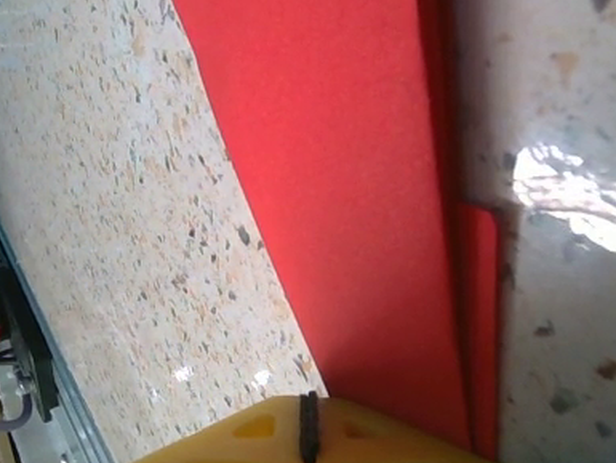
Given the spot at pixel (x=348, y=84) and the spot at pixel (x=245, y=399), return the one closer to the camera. the spot at pixel (x=348, y=84)
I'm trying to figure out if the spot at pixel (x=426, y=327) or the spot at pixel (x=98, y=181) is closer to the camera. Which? the spot at pixel (x=426, y=327)
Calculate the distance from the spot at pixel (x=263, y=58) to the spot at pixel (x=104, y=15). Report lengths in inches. 2.9 inches
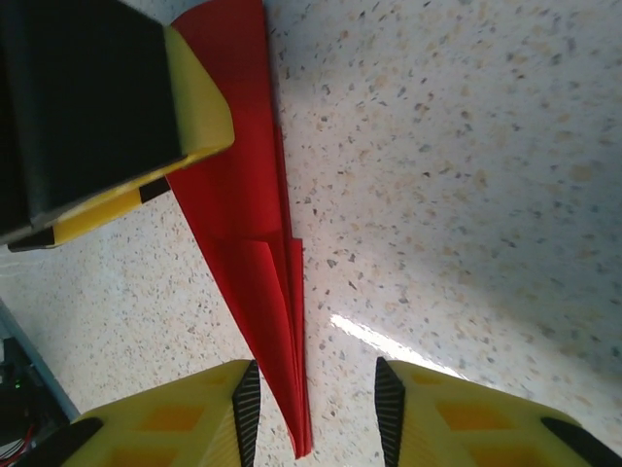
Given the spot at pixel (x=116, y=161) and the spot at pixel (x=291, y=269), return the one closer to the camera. the spot at pixel (x=116, y=161)
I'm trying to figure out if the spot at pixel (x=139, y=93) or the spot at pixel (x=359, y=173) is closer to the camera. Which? the spot at pixel (x=139, y=93)
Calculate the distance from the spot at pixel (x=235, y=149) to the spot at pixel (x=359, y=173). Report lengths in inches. 2.3 inches
